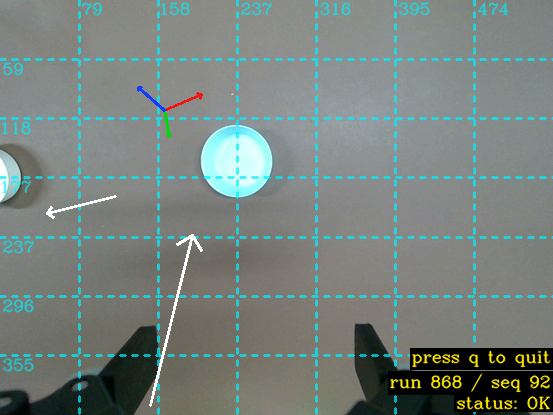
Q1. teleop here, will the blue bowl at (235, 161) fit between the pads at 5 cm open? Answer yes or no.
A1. No

